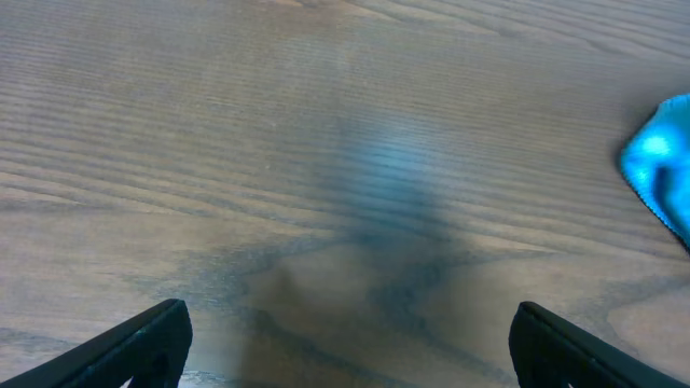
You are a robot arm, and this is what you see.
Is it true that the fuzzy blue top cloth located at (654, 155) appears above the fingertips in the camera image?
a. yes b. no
a
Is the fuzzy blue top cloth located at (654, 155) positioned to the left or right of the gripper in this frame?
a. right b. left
a
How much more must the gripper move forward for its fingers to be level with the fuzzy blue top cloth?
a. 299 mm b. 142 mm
b
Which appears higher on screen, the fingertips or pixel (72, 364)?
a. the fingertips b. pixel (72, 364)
a
